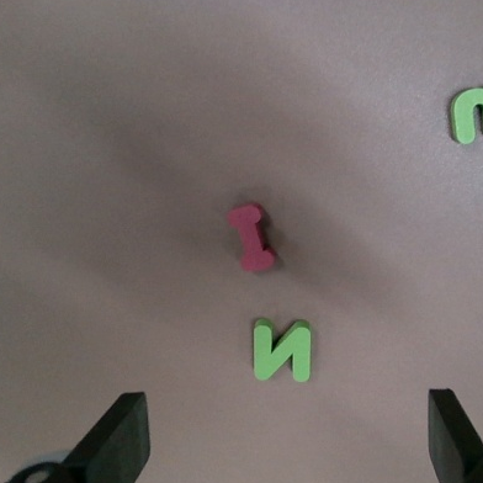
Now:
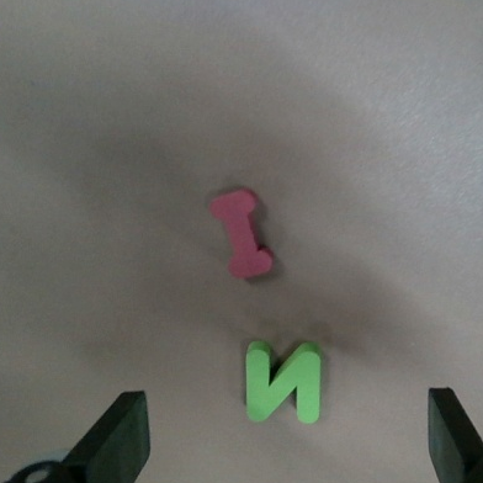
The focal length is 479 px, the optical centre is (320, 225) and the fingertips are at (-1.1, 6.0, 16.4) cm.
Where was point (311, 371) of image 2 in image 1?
[304, 342]
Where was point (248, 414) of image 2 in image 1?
[255, 374]
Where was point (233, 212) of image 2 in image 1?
[244, 221]
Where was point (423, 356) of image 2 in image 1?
[391, 332]
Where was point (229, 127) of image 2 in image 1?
[241, 155]
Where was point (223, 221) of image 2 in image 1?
[236, 228]
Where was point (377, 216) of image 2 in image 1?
[356, 225]
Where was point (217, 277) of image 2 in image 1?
[231, 270]
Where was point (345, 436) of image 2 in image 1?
[330, 392]
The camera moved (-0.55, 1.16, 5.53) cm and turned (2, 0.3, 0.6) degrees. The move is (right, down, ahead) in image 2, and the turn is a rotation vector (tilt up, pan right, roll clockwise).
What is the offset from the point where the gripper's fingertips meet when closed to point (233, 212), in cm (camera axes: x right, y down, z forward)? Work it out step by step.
Same point in image 1: (244, 221)
Lens distortion: small
Corrected for the turn = (244, 221) rotated by (-2, -0.3, -0.6) degrees = (241, 239)
Disparity in y = 239 - 212 = 27 px
Pixels from centre = 239 - 225 = 14 px
Depth = (focal length * move down - pixels from centre * move ahead) / disparity = (479 * 1.16 - 14 * 5.53) / 27 = (555.64 - 77.42) / 27 = 478.22 / 27 = 17.7 cm
Right of the camera = (x - centre x) * depth / focal length = (233 - 320) * 17.7 / 479 = -3.2 cm
Down from the camera = (y - centre y) * depth / focal length = (212 - 225) * 17.7 / 479 = -0.5 cm
From the fingertips = (right, down, depth) - fingertips = (-3.2, -0.5, 17.7) - (-1.1, 6.0, 16.4) = (-2.1, -6.5, 1.3) cm
If I closed now, would that point be between the fingertips? no
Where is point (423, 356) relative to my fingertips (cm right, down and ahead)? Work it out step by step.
Same point in image 1: (391, 332)
Lens distortion: small
Corrected for the turn = (391, 332) rotated by (-2, -0.3, -0.6) degrees = (390, 349)
Disparity in x = 390 - 423 = -33 px
Pixels from centre = 390 - 320 = 70 px
Depth = (focal length * move right - pixels from centre * move ahead) / disparity = (479 * (-0.55) - 70 * 5.53) / (-33) = (-263.45 - 387.1) / (-33) = -650.55 / (-33) = 19.7 cm
Right of the camera = (x - centre x) * depth / focal length = (423 - 320) * 19.7 / 479 = 4.2 cm
Down from the camera = (y - centre y) * depth / focal length = (356 - 225) * 19.7 / 479 = 5.4 cm
From the fingertips = (right, down, depth) - fingertips = (4.2, 5.4, 19.7) - (-1.1, 6.0, 16.4) = (5.3, -0.6, 3.3) cm
If I closed now, would that point be between the fingertips? no
